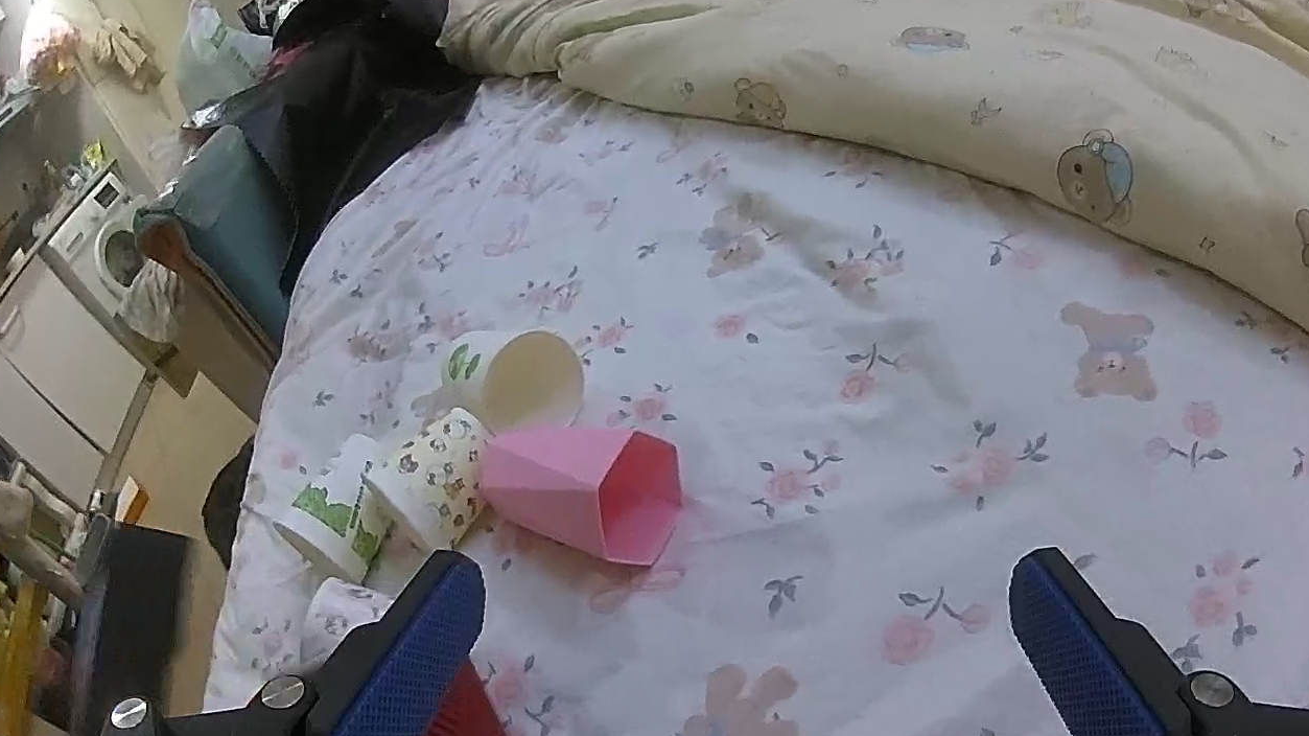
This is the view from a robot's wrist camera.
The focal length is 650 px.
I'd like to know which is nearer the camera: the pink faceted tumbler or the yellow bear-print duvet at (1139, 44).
pink faceted tumbler
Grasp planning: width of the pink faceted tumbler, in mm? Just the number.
58
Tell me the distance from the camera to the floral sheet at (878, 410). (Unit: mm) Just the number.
333
